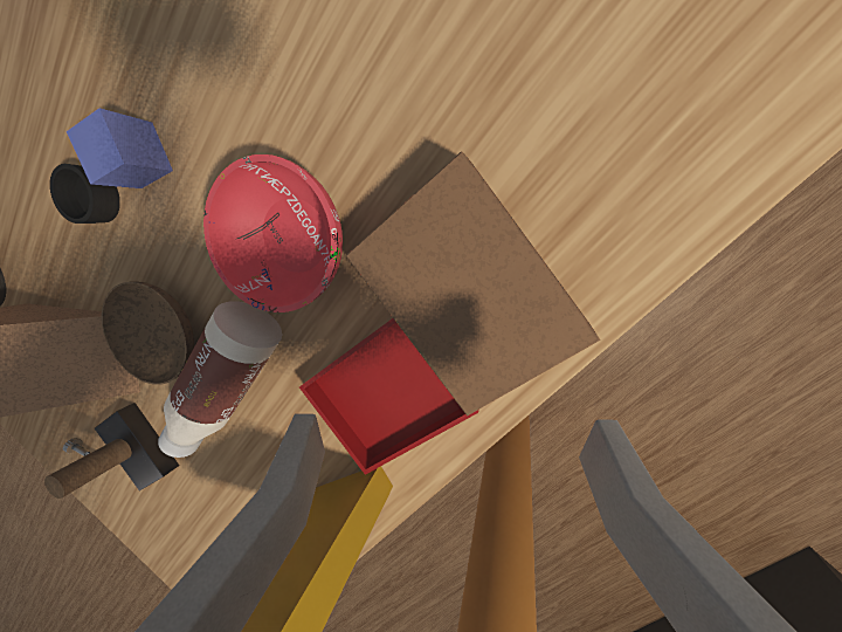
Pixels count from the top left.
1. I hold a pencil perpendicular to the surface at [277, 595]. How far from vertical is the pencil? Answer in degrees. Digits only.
90
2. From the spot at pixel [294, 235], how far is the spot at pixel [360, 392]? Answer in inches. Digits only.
5
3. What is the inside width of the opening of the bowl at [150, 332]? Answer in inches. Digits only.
3
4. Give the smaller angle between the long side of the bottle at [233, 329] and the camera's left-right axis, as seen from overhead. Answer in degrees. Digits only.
52
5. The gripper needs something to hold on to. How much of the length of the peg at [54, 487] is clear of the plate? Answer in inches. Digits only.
2
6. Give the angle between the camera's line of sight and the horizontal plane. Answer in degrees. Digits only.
69
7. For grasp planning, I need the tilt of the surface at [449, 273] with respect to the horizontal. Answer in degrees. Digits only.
0
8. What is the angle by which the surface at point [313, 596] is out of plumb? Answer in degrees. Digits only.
0
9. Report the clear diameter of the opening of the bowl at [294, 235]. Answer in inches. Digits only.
3
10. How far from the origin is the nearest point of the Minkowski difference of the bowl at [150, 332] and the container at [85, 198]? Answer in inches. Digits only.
2
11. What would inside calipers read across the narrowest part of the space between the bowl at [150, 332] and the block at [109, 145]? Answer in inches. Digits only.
3
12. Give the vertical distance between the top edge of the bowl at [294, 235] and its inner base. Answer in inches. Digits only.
1
